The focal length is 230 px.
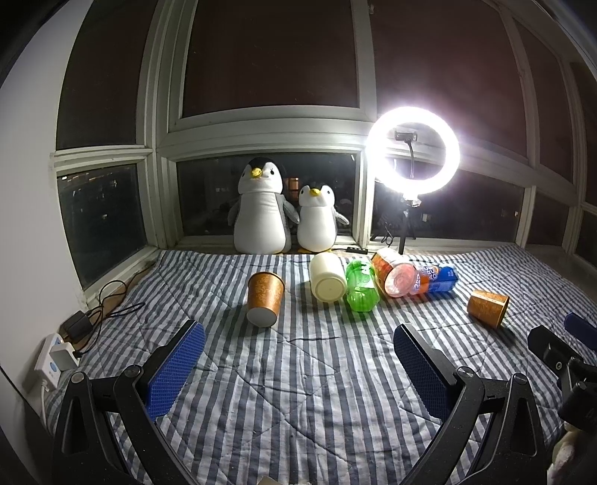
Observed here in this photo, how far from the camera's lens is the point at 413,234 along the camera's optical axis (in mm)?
823

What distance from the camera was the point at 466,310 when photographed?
409mm

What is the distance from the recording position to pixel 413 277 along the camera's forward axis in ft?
1.498

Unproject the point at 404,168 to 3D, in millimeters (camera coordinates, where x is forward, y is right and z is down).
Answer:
(663, 344, -282)

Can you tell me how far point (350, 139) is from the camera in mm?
642

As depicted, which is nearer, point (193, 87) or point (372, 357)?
point (372, 357)

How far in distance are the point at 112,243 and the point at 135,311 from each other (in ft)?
1.049

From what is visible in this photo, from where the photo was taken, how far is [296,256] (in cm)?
66.4

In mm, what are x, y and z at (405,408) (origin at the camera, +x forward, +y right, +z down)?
(228, 139, 203)

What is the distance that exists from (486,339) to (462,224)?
652mm

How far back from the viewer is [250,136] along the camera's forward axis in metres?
0.644

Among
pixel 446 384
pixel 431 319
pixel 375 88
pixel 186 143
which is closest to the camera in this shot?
pixel 446 384

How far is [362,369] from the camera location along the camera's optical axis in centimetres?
30.3

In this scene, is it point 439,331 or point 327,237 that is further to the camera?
point 327,237

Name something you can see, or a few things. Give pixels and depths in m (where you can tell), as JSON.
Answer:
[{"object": "green bottle", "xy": [360, 285], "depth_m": 0.423}, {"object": "clear pink-tinted jar", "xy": [395, 272]}, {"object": "ring light", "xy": [412, 155]}, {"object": "striped quilt", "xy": [298, 373], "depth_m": 0.302}, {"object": "blue-orange bottle", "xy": [434, 279], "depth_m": 0.454}, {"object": "cream cup", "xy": [327, 277], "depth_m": 0.446}]

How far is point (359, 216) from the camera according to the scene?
0.768 meters

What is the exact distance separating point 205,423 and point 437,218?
0.956m

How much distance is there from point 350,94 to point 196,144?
0.534 m
